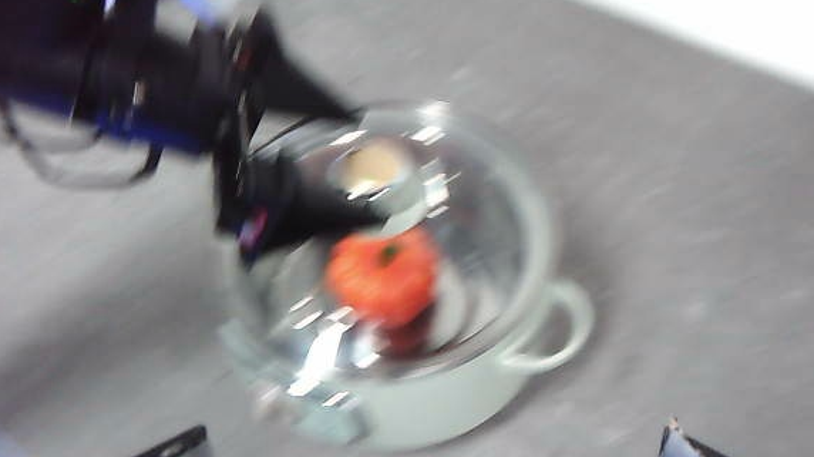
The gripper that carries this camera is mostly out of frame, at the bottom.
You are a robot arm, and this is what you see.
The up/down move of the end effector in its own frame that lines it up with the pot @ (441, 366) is 93 millimeters down.
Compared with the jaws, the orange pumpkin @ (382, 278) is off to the left.
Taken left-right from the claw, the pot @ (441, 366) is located 3 millimeters right.
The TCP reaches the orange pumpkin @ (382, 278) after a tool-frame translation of 39 millimeters left, 66 millimeters down and 323 millimeters forward.
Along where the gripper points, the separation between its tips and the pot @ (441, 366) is 232 millimeters.
